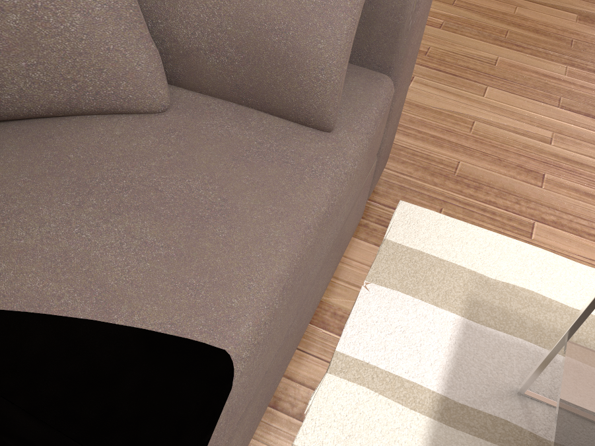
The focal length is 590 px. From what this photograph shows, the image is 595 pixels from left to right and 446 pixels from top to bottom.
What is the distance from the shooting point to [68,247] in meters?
0.94

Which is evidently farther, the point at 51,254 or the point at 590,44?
the point at 590,44

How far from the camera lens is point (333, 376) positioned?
1.45 meters

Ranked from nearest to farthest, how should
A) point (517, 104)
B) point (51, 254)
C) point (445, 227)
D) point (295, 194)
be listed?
point (51, 254) < point (295, 194) < point (445, 227) < point (517, 104)

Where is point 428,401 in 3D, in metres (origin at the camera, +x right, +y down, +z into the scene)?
(0.32, 0.44, 1.43)

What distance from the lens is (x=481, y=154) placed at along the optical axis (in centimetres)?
209

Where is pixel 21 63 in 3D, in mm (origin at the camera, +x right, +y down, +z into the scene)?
(-475, -275, 1006)

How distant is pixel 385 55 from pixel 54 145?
2.54 feet

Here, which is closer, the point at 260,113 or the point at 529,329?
the point at 260,113

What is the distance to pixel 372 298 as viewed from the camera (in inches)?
63.9

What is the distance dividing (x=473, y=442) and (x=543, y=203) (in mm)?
913

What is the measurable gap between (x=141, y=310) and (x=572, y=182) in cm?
168

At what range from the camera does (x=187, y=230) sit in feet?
3.24

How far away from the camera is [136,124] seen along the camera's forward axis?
113 cm

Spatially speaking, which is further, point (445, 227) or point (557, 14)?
point (557, 14)

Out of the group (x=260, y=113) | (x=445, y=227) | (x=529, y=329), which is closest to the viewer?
(x=260, y=113)

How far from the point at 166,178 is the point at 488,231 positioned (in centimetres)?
114

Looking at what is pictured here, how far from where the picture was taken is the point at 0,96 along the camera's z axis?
3.39 ft

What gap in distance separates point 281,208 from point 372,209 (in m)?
0.85

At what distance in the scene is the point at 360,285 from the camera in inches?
65.1

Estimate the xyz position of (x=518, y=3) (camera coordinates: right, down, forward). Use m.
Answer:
(1.09, -1.08, 2.91)

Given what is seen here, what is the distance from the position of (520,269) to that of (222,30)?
1130mm

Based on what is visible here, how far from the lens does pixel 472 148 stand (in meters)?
2.12
